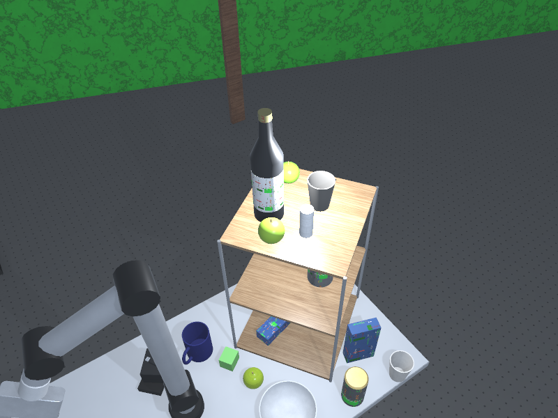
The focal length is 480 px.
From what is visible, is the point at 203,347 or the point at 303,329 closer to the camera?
the point at 203,347

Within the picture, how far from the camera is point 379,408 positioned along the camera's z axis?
7.100ft

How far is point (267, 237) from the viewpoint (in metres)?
1.092

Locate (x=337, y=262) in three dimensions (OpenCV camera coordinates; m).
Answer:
(0.133, 0.124, 1.086)

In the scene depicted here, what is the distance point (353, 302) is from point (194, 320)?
53.4 centimetres

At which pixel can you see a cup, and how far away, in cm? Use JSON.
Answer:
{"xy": [320, 195], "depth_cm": 115.2}

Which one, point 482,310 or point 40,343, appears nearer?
point 40,343

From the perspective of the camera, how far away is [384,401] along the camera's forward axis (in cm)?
218.6

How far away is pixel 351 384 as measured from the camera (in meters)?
1.286

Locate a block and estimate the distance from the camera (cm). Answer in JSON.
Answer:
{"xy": [229, 359], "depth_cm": 142.7}

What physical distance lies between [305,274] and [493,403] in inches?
54.95

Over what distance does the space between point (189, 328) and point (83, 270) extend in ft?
5.073

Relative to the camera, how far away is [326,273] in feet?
3.512

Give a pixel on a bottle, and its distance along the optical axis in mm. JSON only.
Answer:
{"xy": [267, 171], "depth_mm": 1053}

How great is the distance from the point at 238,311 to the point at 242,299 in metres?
0.292

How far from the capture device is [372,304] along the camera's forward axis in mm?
1608

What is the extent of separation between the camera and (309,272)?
1.324 meters

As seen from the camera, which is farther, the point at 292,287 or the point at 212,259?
the point at 212,259

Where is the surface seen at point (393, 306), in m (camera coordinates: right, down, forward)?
(0.611, 0.522, 2.547)

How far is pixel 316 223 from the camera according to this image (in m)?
1.172
